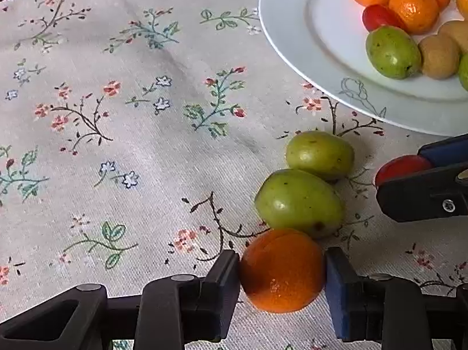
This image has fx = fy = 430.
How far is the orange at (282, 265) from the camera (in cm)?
15.4
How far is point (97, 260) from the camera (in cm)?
17.4
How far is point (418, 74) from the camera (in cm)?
24.6
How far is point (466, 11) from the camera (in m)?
0.281
